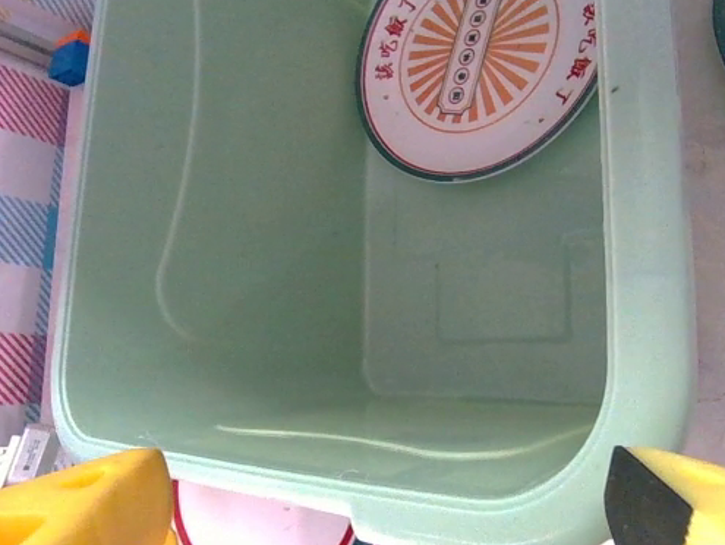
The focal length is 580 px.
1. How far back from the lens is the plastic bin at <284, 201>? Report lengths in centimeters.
35.3 centimeters
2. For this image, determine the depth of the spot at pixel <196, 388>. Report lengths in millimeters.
291 millimeters
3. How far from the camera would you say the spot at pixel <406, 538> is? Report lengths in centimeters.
13.5 centimeters
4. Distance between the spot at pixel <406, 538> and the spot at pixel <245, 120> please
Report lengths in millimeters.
264 millimeters
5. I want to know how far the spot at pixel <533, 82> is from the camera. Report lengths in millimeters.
331 millimeters
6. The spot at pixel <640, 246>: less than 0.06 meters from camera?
No
